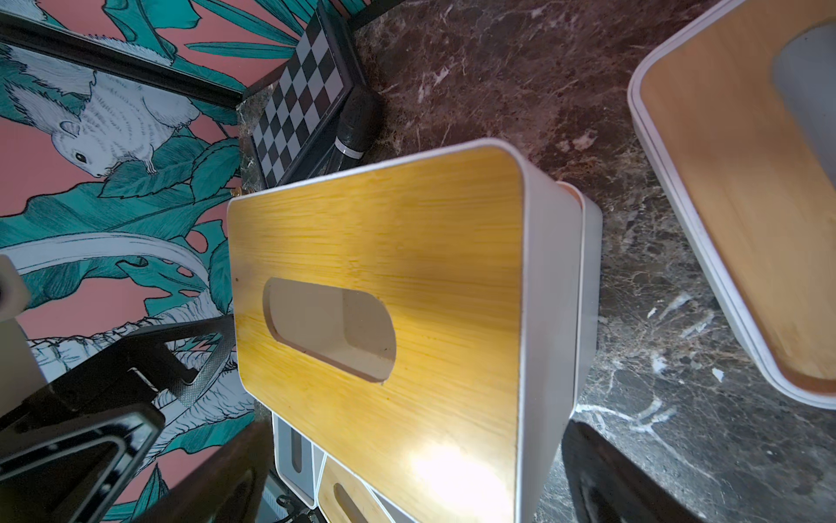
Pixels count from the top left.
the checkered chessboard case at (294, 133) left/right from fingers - 17 cm left
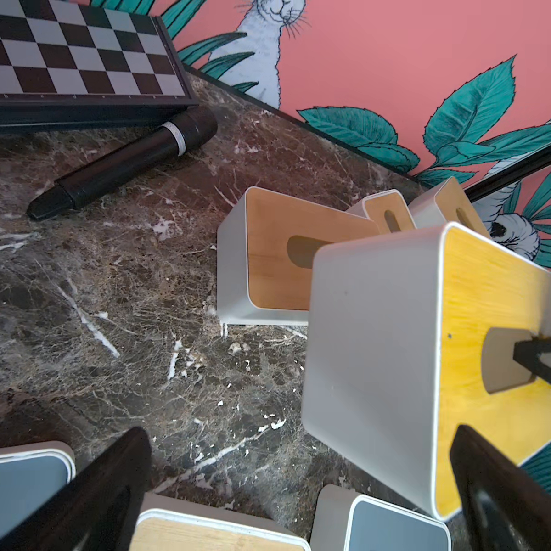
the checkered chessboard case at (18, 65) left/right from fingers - 27 cm left
